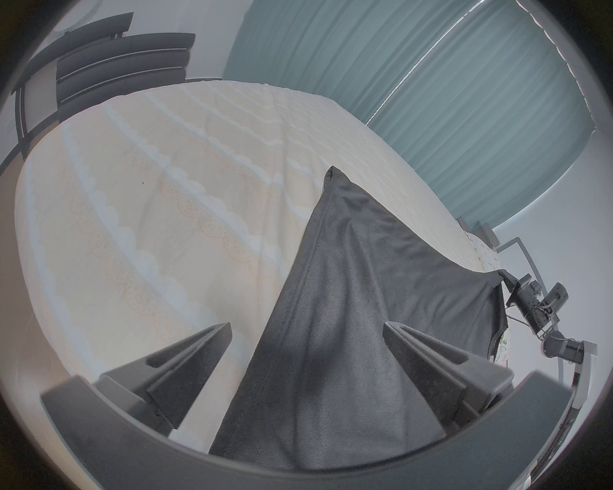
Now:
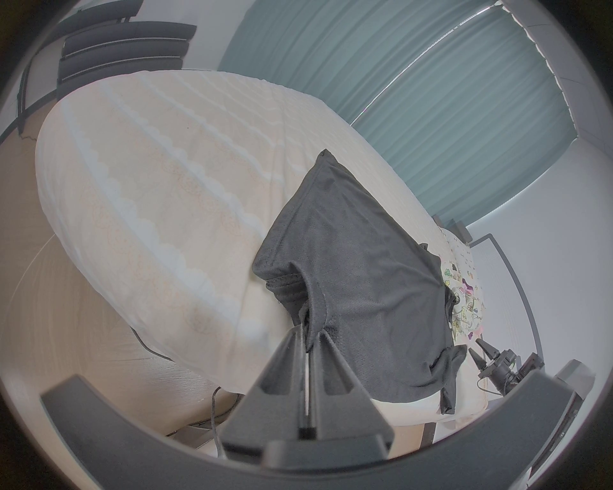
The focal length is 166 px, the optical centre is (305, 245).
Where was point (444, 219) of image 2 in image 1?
[470, 221]
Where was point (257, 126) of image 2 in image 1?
[247, 152]
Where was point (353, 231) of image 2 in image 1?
[379, 302]
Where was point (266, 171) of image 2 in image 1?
[253, 235]
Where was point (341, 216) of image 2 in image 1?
[364, 283]
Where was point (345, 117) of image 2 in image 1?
[360, 116]
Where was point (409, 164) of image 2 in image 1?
[431, 164]
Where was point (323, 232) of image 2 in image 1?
[337, 326]
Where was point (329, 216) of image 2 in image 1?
[348, 292]
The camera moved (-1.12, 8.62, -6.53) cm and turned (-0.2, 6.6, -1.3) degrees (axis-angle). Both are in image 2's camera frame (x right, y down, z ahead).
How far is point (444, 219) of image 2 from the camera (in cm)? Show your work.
Match in image 1: (470, 221)
Lens distortion: too large to triangulate
Depth ≈ 156.9 cm
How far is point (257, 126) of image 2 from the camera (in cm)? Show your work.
Match in image 1: (247, 152)
Lens distortion: too large to triangulate
Depth ≈ 25.5 cm
